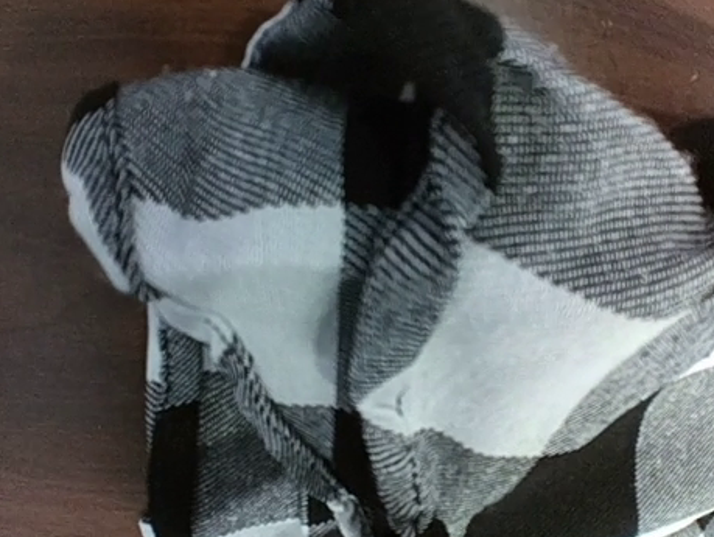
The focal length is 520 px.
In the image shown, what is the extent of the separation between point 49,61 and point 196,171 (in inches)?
1.72

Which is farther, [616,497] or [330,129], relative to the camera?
[616,497]

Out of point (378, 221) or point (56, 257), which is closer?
point (378, 221)

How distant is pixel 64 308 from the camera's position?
3.55 inches

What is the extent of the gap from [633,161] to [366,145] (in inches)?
1.49

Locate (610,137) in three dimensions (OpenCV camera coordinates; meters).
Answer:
(0.035, -0.018, 0.065)

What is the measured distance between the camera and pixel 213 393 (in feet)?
0.293

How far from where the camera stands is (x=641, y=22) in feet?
0.301

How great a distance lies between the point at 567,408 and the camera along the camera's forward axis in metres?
0.082

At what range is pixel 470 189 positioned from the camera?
6.3 cm

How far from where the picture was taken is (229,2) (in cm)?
8.0

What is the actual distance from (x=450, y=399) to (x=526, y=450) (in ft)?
0.072

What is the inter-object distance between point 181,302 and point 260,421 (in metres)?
0.024

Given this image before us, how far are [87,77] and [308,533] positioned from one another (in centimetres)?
9.4

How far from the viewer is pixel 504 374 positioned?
74mm

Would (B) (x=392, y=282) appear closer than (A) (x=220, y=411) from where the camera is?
Yes

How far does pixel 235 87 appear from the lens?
0.068m

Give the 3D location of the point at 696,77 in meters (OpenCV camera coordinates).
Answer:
(0.077, -0.045, 0.097)

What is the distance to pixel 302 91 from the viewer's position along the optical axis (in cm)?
6.9

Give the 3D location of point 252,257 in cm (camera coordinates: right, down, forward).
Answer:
(-1.4, -0.1, 6.8)
